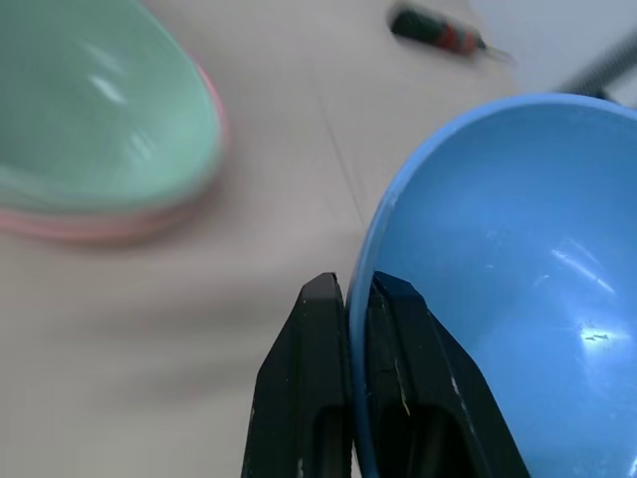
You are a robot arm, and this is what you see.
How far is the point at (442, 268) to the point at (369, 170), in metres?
0.240 m.

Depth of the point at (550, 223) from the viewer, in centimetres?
12.9 cm.

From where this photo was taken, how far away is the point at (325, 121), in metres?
0.347 m.

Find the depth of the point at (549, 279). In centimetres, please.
13.2 cm.

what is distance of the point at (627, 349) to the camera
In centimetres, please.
13.0 cm.

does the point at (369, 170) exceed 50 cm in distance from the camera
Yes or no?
No.

